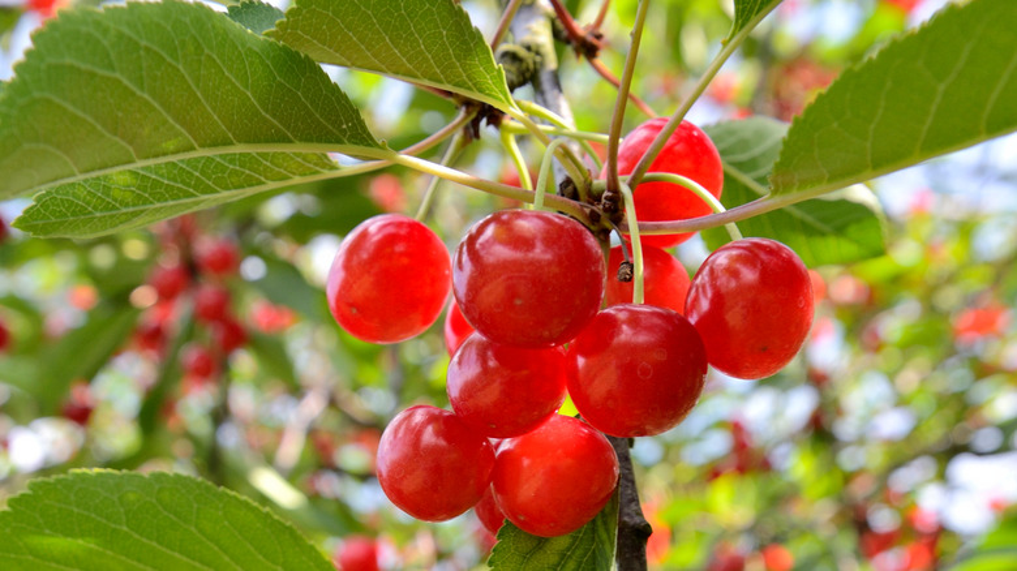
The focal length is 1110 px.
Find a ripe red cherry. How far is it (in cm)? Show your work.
Position in the image: (528, 278)
Edges: (453, 273), (603, 282)
Size in the image = √((603 - 453)² + (282 - 273)²) = 150 px
Real size ≈ 2.0 cm
Distance from the camera = focal length × real size / size in the image = 1110 × 2.0 / 150 = 14.8 cm
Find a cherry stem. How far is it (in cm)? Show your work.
Position in the image: (634, 243)
Edges: (625, 183), (640, 303)
Size in the image = √((640 - 625)² + (303 - 183)²) = 121 px
Real size ≈ 1.7 cm
Distance from the camera = focal length × real size / size in the image = 1110 × 1.7 / 121 = 15.6 cm
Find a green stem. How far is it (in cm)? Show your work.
Position in the image: (493, 187)
Edges: (391, 158), (587, 215)
Size in the image = √((587 - 391)² + (215 - 158)²) = 204 px
Real size ≈ 3.0 cm
Distance from the camera = focal length × real size / size in the image = 1110 × 3.0 / 204 = 16.3 cm
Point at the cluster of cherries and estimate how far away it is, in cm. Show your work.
Position in the image: (561, 344)
Edges: (381, 438), (795, 258)
Size in the image = √((795 - 381)² + (438 - 258)²) = 451 px
Real size ≈ 6.3 cm
Distance from the camera = focal length × real size / size in the image = 1110 × 6.3 / 451 = 15.5 cm
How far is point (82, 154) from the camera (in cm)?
14.1
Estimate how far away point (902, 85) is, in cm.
13.1
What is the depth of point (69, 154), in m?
0.139
